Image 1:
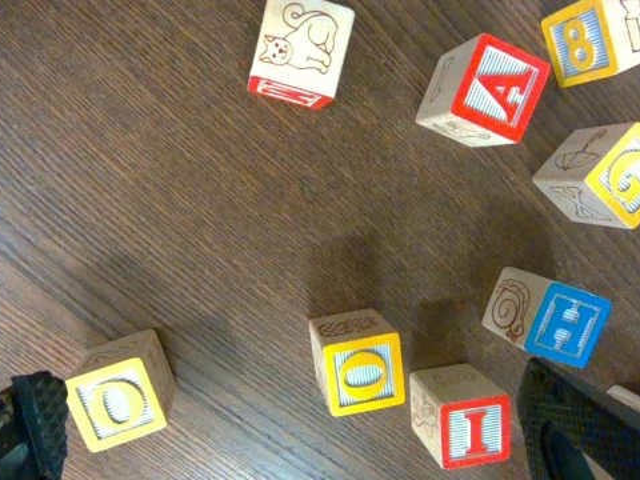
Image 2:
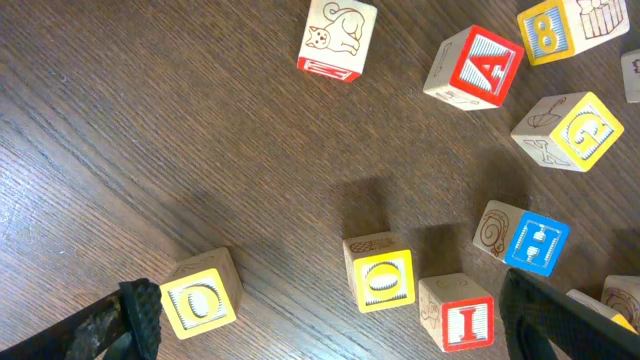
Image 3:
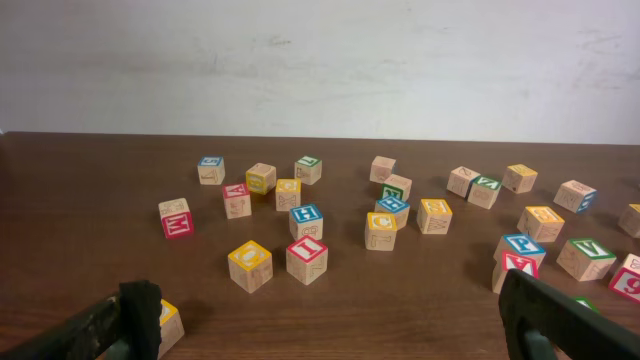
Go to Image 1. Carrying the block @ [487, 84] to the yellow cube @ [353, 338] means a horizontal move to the left in the frame.
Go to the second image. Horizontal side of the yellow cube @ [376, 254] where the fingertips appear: left
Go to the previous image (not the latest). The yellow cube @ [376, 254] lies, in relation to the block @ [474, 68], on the left side of it in the image.
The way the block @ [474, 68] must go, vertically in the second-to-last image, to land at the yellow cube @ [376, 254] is down.
